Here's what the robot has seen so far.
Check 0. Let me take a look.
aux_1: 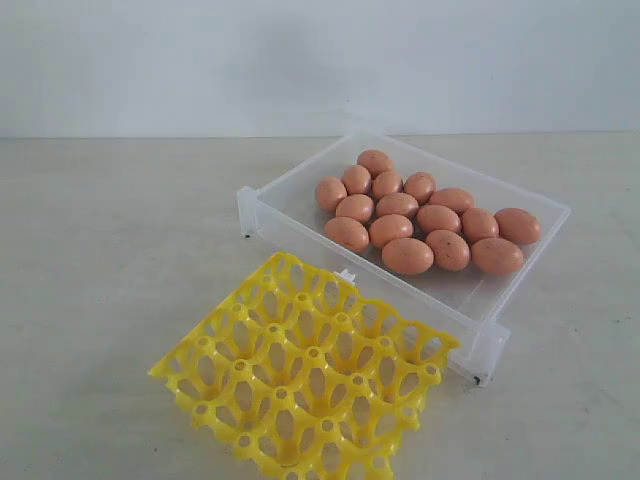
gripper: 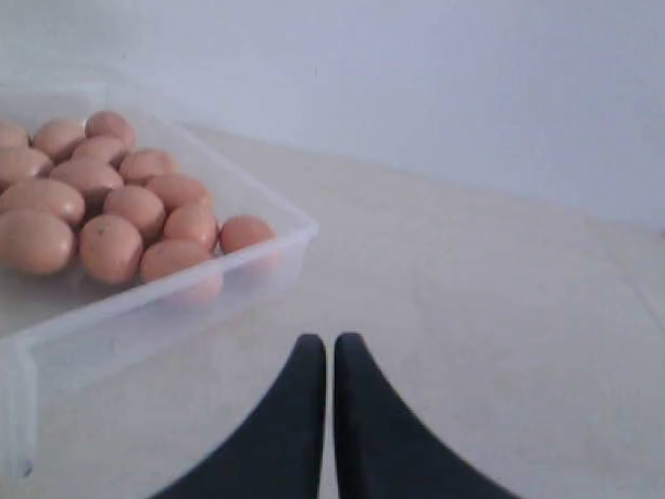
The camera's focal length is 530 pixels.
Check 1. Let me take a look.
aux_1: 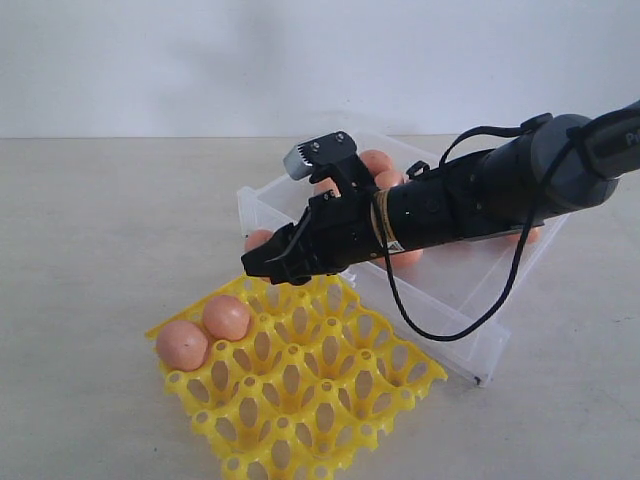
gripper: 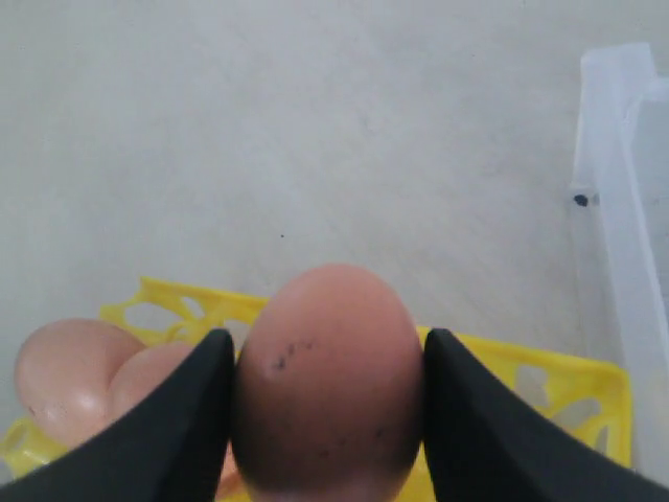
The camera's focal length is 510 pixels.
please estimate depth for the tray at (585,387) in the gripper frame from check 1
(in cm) Around 17.5 cm.
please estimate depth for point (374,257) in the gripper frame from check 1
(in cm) Around 24.2 cm.
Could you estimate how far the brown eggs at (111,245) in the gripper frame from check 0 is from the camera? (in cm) Around 37.1 cm.
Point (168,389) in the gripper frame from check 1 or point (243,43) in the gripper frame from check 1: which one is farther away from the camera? Point (243,43) in the gripper frame from check 1.
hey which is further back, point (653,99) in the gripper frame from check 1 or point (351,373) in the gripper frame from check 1 Point (653,99) in the gripper frame from check 1.
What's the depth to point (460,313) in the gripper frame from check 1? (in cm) Around 21.3 cm.
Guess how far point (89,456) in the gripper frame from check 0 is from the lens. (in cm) Around 29.7 cm.
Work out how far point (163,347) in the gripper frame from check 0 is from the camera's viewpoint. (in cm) Around 36.9 cm.
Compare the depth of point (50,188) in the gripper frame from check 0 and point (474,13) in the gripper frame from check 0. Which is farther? Point (474,13) in the gripper frame from check 0.
